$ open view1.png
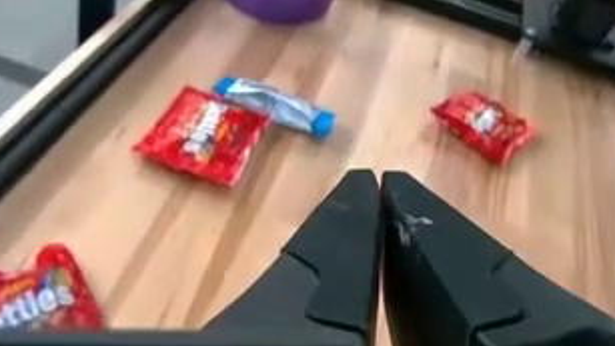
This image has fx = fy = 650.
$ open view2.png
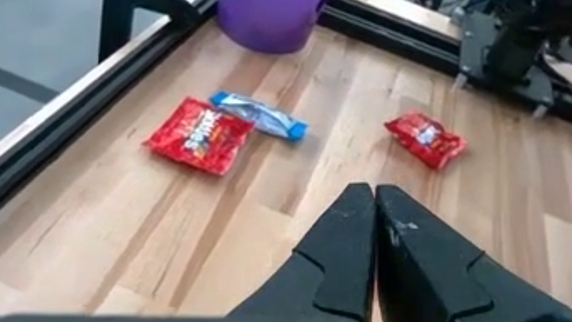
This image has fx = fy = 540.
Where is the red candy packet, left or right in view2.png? left
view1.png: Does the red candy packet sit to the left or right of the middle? left
